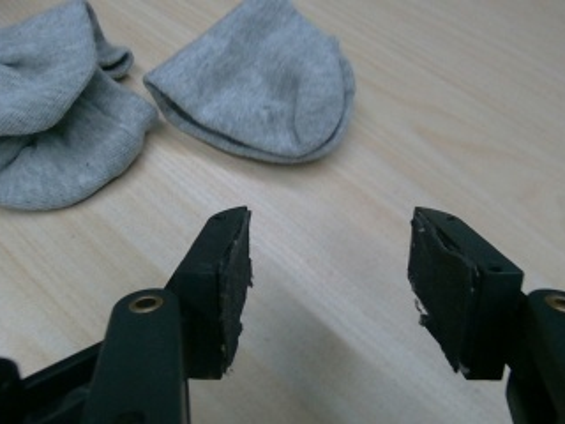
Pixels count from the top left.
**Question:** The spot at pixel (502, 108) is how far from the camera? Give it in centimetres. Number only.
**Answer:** 21.1

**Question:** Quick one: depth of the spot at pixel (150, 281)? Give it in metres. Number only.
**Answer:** 0.132

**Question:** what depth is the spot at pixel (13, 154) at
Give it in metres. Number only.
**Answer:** 0.145

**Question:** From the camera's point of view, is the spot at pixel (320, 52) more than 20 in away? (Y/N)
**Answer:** N

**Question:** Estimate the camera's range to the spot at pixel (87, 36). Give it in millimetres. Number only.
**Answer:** 149

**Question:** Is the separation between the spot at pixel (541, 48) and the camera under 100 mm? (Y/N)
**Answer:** N

